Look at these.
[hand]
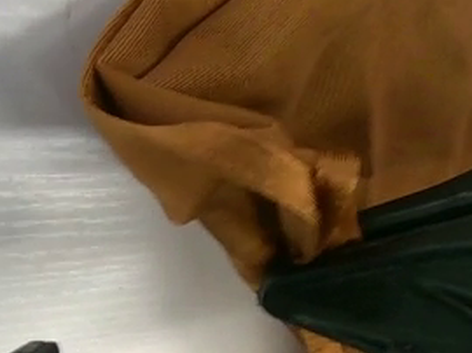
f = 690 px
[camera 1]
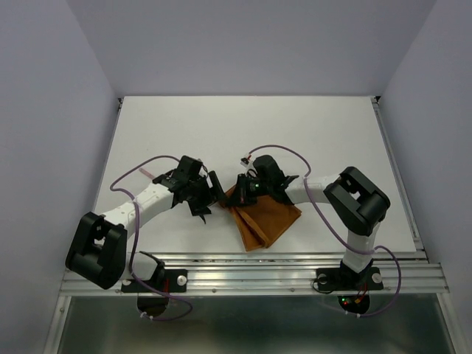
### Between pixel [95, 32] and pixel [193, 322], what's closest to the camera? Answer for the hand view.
Pixel [95, 32] is nearer the lens.

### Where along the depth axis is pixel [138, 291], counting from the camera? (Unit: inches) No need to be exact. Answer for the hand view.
I'd estimate 8 inches.

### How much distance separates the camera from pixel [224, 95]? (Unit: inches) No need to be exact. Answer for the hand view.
Maybe 7 inches.

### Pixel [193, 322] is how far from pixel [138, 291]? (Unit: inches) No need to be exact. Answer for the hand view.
Around 1 inch.

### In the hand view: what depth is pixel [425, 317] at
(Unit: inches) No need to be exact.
The camera is 6 inches from pixel [425, 317].

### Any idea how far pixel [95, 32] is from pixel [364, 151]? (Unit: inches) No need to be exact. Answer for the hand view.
4 inches

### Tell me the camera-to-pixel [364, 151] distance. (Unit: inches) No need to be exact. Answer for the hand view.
About 9 inches from the camera.

